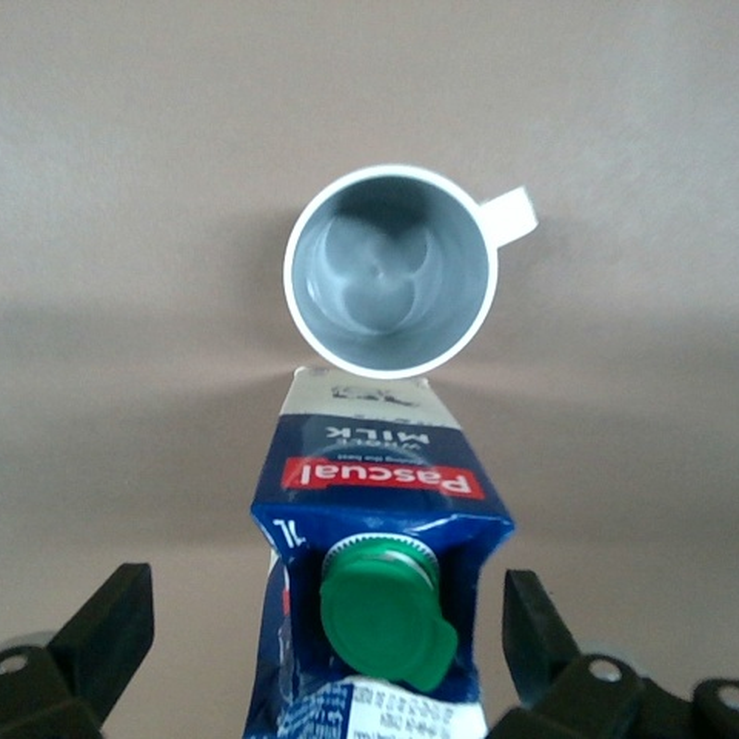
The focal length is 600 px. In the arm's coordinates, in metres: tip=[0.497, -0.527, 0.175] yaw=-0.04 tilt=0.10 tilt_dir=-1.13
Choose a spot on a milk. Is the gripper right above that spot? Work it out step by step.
Milk: at (377, 578)
Going straight down, the gripper lands at: (329, 601)
Offset right in the picture ≈ 0.012 m
Offset up in the picture ≈ 0.017 m
Picture right, in the arm's axes = (cos(yaw), sin(yaw)) = (cos(-0.04), sin(-0.04)) = (0.999, -0.040)
Picture up, in the arm's axes = (-sin(yaw), cos(yaw)) = (0.040, 0.999)
Move = offset right × picture right + offset up × picture up = 0.012 × (0.999, -0.040) + 0.017 × (0.040, 0.999) = (0.013, 0.017) m
New position = tip + move = (0.497, -0.527) + (0.013, 0.017) = (0.510, -0.510) m
Distance to move = √(0.013² + 0.017²) = 0.021 m
Lined up (within 0.02 m)? 0.021 ≥ 0.02, so no
